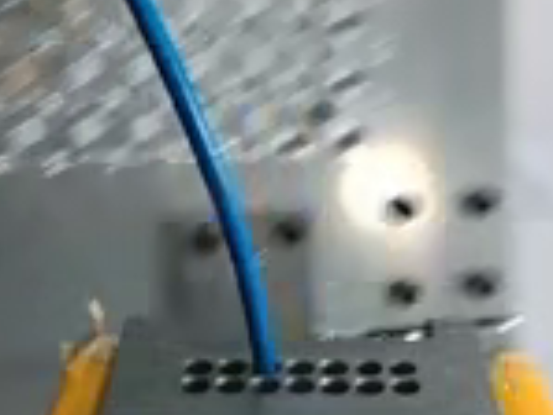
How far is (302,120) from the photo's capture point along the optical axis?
39.1 cm

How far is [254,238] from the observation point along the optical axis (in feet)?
1.27

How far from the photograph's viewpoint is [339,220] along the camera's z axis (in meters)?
0.40

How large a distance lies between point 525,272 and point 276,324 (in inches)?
4.33

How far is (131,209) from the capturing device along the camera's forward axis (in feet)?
1.25

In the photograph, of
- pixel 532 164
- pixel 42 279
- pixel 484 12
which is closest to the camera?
pixel 42 279

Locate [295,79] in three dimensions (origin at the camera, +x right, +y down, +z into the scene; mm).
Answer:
(6, -45, 389)

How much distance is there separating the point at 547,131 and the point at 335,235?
0.10m

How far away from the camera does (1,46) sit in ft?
1.21

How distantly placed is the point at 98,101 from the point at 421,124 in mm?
114

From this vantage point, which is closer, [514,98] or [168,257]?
[168,257]

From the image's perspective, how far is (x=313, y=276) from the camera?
0.39 m

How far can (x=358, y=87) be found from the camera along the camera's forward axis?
0.39m

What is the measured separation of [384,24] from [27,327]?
0.531ft

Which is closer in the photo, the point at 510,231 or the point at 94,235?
the point at 94,235

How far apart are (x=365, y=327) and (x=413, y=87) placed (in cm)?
8.8

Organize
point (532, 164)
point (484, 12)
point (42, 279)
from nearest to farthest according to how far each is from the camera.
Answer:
point (42, 279) < point (484, 12) < point (532, 164)

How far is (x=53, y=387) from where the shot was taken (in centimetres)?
38.0

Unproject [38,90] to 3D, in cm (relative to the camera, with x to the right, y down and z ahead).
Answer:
(-7.9, -3.9, 37.2)

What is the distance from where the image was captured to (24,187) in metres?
0.37

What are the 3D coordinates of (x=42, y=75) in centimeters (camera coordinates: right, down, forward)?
(-7.8, -4.4, 37.2)

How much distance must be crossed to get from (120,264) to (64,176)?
0.117 ft

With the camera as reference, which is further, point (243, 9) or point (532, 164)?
point (532, 164)
